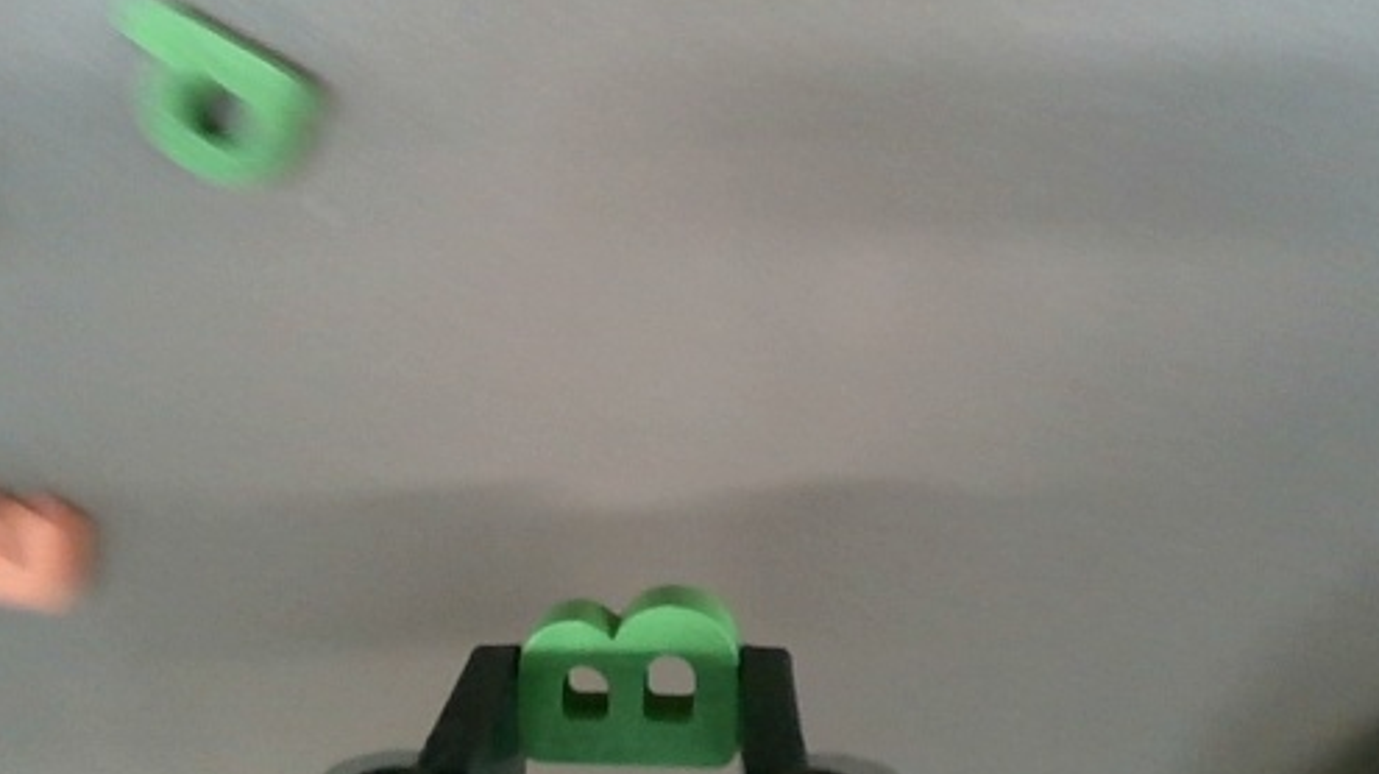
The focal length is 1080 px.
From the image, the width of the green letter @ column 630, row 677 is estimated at 3.1 centimeters.
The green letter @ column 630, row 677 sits 15.1 centimeters from the camera.
